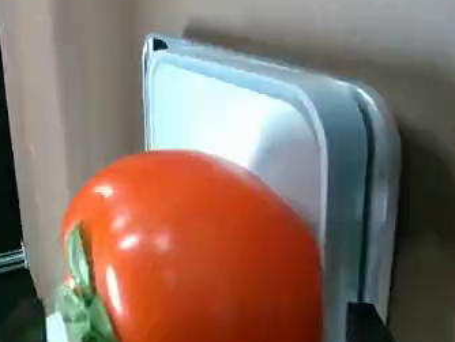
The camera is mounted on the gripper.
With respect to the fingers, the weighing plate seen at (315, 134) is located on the right.
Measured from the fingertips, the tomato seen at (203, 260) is 36 millimeters away.
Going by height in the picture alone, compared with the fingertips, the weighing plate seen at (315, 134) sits higher.
